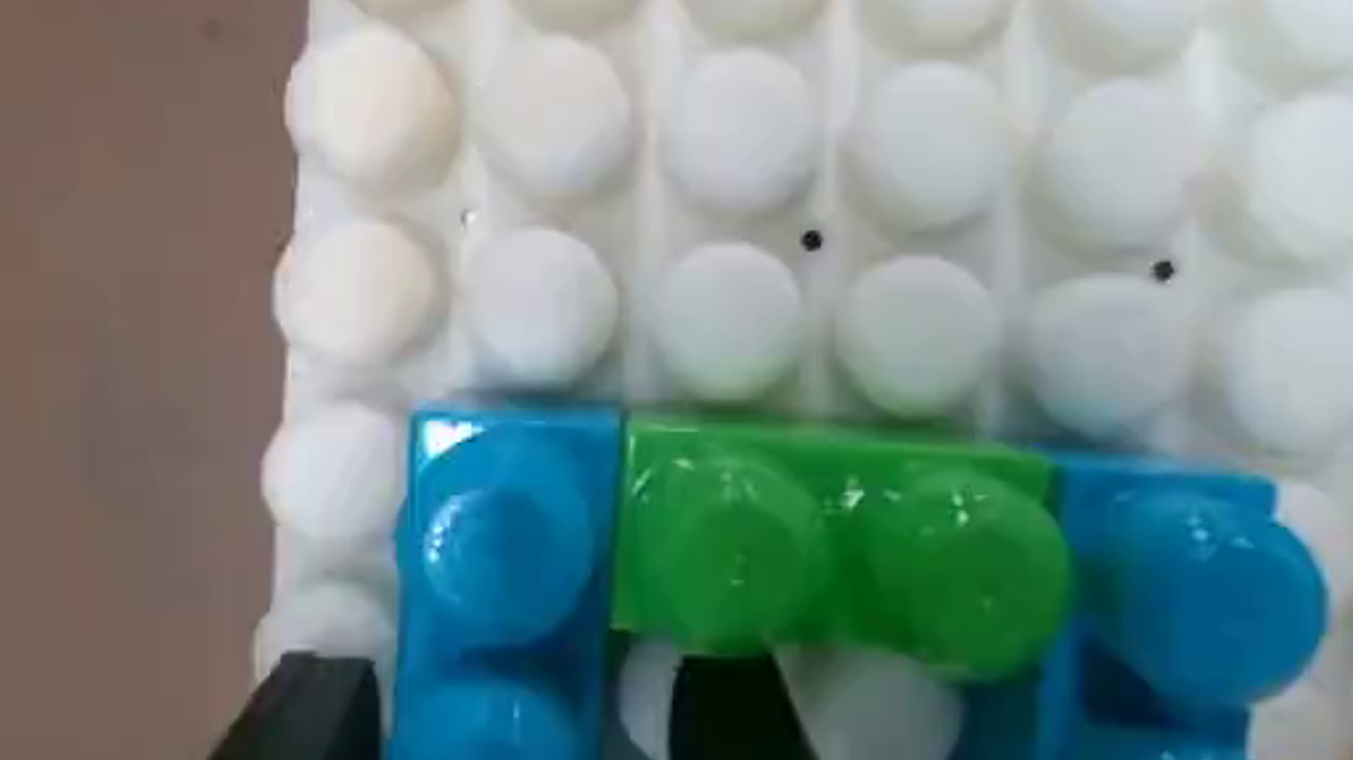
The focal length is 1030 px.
Q1. If pixels are streamed from the bottom row upward, does the green block at (x=766, y=536) arrive after the white baseplate at (x=880, y=72)?
A1. No.

Q2. If air were blown at the white baseplate at (x=880, y=72) from the outside inward toward the photo's middle, which way would the white baseplate at (x=880, y=72) be pushed, right or left?
A2. Left.

